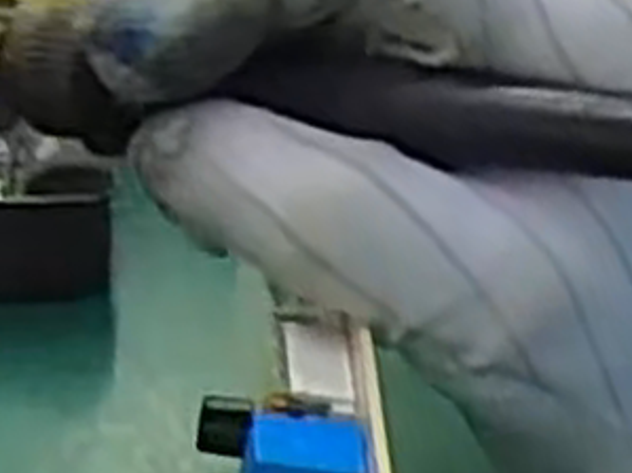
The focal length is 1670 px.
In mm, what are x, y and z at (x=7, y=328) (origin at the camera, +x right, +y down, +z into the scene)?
(-68, 21, 379)

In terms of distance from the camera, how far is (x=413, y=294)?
0.790 feet

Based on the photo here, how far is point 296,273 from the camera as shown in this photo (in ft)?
0.792

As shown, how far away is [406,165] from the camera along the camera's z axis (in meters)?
0.246

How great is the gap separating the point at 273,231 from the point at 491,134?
0.035 meters

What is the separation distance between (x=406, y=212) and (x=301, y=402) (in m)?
0.031

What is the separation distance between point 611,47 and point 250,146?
0.185 feet

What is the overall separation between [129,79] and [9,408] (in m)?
0.135

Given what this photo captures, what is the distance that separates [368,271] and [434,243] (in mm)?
10

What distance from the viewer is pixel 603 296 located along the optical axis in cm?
25.7

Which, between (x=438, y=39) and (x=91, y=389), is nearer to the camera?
(x=438, y=39)

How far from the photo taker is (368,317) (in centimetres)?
24.2

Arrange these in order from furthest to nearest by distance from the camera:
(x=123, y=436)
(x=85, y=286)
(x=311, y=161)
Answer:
1. (x=85, y=286)
2. (x=123, y=436)
3. (x=311, y=161)

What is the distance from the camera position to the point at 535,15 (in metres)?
0.246

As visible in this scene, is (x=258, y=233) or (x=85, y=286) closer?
(x=258, y=233)

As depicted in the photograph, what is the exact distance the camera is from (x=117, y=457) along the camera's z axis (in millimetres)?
339

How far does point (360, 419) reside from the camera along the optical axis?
23.4 cm

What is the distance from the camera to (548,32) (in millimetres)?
246

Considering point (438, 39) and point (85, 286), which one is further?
point (85, 286)

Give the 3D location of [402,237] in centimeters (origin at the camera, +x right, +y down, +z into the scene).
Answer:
(1.2, 0.0, 24.0)

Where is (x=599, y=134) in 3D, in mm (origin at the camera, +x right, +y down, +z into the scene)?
(41, -15, 243)

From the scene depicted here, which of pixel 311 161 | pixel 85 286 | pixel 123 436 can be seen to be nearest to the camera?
pixel 311 161
